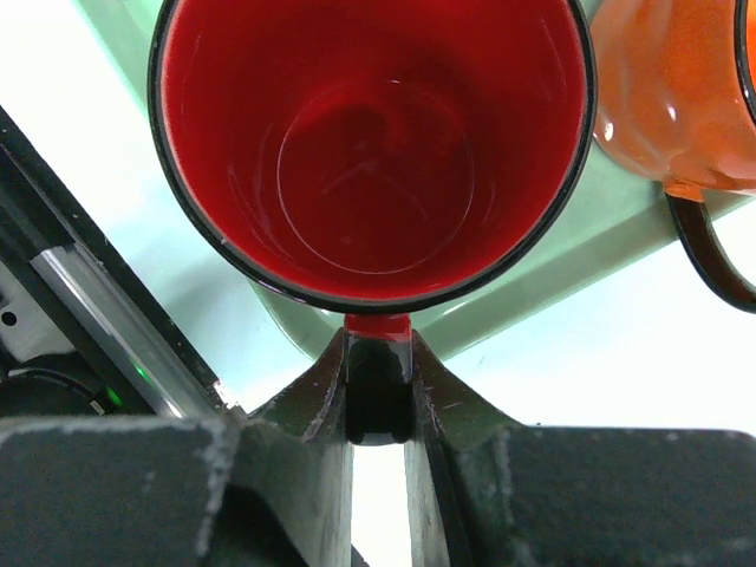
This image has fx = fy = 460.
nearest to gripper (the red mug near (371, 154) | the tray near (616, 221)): red mug
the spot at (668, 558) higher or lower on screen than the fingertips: lower
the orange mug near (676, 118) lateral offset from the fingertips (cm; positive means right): +8.0
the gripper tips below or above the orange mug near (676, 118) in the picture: below
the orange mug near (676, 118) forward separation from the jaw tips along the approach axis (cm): 3.1
